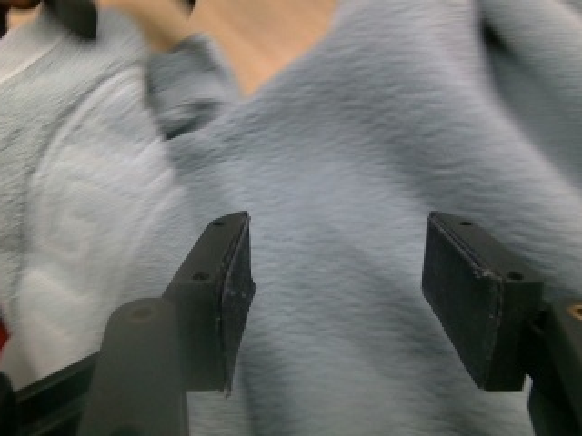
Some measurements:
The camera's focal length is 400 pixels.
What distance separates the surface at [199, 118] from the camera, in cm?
19.5 centimeters
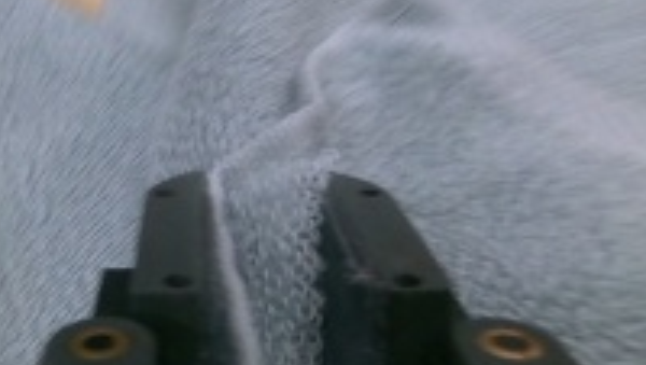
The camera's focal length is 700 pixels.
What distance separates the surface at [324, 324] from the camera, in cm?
9.8 centimeters
